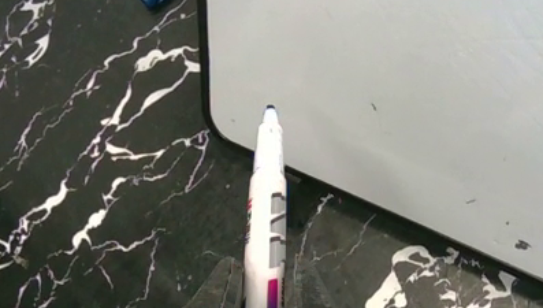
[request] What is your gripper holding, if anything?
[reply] My gripper is holding a mostly white marker with a dark tip.
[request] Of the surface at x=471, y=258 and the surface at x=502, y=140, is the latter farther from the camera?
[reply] Nope.
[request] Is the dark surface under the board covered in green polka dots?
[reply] No, it has white marble-like veins.
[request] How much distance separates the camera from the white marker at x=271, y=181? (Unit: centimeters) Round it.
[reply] About 16cm.
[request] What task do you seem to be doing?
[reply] Writing on or marking a whiteboard.
